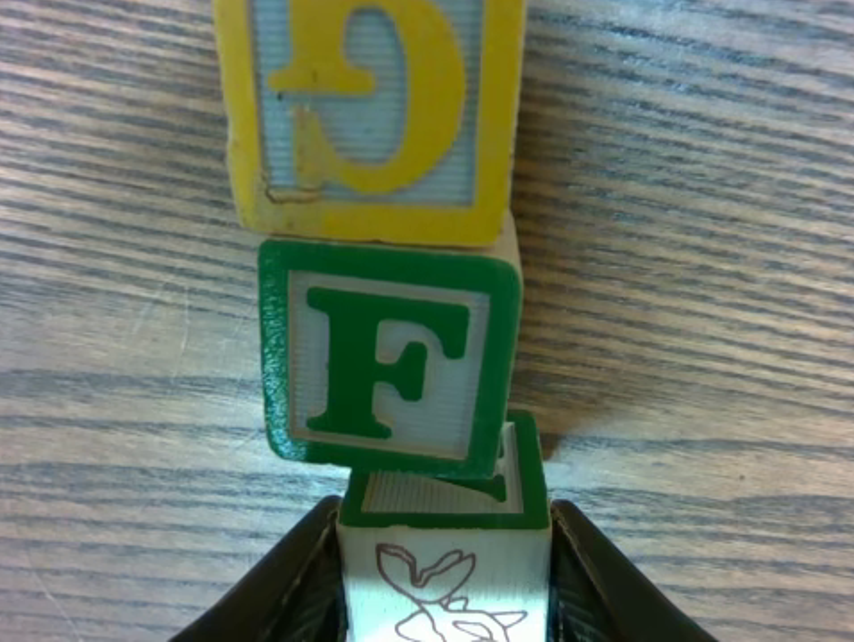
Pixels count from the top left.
(1) Up-down offset from the TCP line to the yellow block near (x=370, y=113), per the wrist camera?
Solution: 0.066 metres up
(2) left/right distance from the fingertips to the yellow block near (x=370, y=113)
Solution: 0.007 metres to the left
(3) Along the viewing direction, how far away is the green-and-white block near (x=447, y=569)?
Solution: 0.080 metres
